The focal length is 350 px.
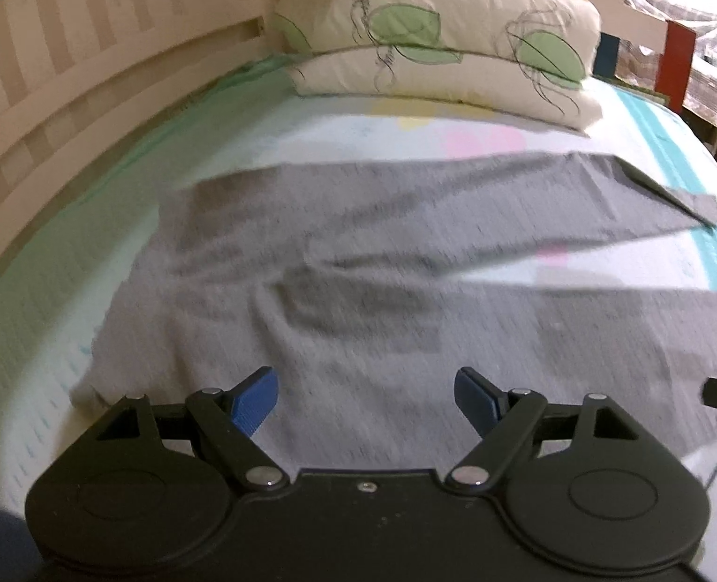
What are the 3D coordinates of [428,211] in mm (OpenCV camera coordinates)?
(76, -87, 363)

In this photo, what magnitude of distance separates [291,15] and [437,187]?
504 millimetres

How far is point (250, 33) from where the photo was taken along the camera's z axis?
2.558 feet

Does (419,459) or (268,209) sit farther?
(268,209)

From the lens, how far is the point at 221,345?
0.277 meters

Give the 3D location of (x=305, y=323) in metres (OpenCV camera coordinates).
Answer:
(-0.044, 0.027, 0.283)

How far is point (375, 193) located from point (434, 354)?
0.211m

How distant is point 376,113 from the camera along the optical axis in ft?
1.849

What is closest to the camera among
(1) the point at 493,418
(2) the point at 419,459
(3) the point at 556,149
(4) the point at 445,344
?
(1) the point at 493,418

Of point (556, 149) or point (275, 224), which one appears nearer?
point (275, 224)

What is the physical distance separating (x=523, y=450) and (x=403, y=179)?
37.4 centimetres

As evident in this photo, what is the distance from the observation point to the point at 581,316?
0.851 ft

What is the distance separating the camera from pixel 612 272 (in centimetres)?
28.6

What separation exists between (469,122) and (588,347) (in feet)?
1.432

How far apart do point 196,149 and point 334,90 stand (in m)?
0.301

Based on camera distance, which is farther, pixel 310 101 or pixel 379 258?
pixel 310 101

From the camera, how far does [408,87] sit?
0.562 meters

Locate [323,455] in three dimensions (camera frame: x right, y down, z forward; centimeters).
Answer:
(-2.5, 11.2, 21.6)

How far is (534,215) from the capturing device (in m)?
0.347

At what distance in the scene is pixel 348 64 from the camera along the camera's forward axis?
0.569 meters

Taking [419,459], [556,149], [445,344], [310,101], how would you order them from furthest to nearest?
[310,101], [556,149], [445,344], [419,459]

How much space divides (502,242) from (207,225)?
32.8 centimetres

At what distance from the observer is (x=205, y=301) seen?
0.309 m
